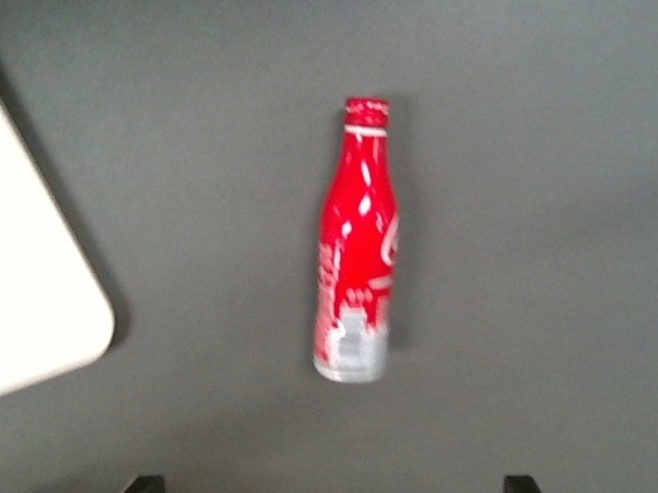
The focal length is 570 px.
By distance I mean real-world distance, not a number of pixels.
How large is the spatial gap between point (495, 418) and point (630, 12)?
30.3cm

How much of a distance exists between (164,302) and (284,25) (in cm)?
20.7

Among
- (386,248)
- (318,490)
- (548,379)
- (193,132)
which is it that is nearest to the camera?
(386,248)

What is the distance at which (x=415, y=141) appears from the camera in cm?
39.1

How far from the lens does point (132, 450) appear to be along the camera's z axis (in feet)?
1.48

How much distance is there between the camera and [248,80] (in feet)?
1.26

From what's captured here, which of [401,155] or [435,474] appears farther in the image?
[435,474]

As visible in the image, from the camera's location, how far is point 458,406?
43.7 centimetres

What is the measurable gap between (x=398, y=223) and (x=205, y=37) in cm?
17.4

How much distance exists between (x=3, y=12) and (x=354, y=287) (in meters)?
0.28

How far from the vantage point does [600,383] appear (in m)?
0.43

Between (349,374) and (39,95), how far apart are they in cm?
27.4

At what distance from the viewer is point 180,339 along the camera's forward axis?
1.406 ft

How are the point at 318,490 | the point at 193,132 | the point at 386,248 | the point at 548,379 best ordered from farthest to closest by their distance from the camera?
the point at 318,490, the point at 548,379, the point at 193,132, the point at 386,248

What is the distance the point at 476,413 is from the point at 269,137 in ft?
0.86

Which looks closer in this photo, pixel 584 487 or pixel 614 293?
pixel 614 293

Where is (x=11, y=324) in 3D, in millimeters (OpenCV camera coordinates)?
(-231, 57, 425)

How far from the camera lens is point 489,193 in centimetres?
39.8

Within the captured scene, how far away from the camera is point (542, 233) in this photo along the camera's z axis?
1.322 feet

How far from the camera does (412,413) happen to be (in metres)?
0.44

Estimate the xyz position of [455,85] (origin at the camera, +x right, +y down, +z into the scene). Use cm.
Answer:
(8.4, -10.6, 38.1)

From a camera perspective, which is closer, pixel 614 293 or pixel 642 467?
pixel 614 293

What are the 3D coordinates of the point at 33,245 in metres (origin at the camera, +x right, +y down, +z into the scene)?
(-0.205, 0.000, 0.411)
